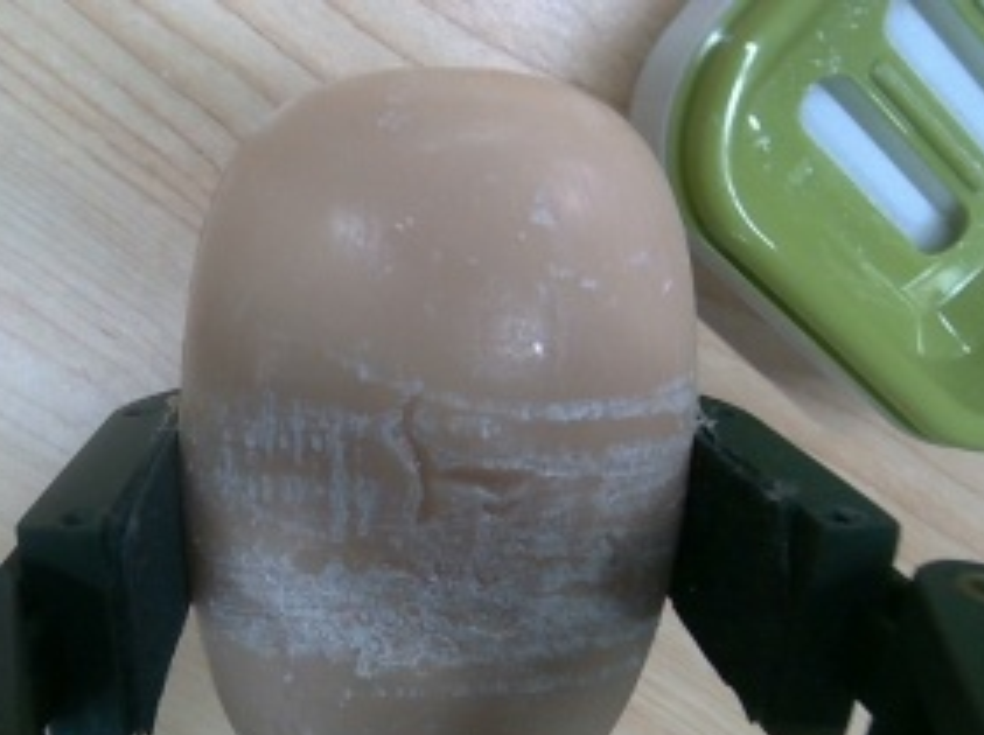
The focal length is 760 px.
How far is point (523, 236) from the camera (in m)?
0.062
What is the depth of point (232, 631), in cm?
7.6
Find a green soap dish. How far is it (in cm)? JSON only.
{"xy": [884, 134], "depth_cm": 13.1}
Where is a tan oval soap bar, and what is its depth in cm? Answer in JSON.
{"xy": [439, 390], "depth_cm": 6.3}
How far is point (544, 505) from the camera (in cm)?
6.7
